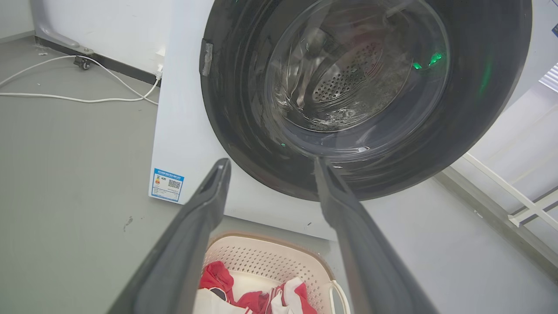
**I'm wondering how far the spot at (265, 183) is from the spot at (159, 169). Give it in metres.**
around 0.258 meters

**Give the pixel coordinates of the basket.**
(266, 261)

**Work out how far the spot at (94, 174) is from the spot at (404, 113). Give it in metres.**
around 0.798 meters

